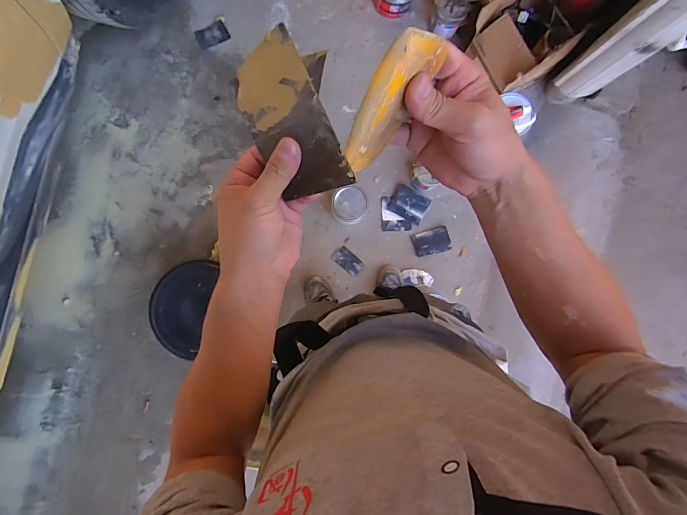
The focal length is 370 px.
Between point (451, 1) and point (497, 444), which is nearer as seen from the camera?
point (497, 444)

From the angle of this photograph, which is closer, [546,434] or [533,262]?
[546,434]

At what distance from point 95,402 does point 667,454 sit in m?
1.67

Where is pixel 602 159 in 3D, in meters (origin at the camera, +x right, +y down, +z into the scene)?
(0.992, -0.374, 1.403)

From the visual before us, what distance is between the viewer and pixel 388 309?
0.48 metres

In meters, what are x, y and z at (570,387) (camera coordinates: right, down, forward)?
(0.202, 0.115, 0.326)

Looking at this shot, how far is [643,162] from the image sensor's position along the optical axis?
1.48 m

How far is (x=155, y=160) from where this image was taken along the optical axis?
4.549 ft

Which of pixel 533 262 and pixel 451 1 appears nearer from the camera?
pixel 533 262

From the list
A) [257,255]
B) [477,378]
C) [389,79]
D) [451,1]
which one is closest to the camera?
[389,79]

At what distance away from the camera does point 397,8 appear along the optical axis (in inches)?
54.54

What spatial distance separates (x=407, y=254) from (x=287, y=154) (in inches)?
47.22

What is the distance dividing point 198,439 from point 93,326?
131.6 cm

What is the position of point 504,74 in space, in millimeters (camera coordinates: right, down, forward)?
(561, -635, 1281)

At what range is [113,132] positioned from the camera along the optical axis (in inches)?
55.02

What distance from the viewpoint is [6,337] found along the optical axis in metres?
1.04

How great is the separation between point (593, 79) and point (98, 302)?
1.92 metres

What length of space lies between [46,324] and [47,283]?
0.15 meters

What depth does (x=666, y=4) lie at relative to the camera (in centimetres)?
91.7

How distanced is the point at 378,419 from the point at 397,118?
0.23 meters

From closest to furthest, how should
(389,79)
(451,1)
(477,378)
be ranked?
(389,79), (477,378), (451,1)

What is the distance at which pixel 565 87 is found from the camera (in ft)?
4.34

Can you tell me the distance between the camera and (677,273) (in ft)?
4.88
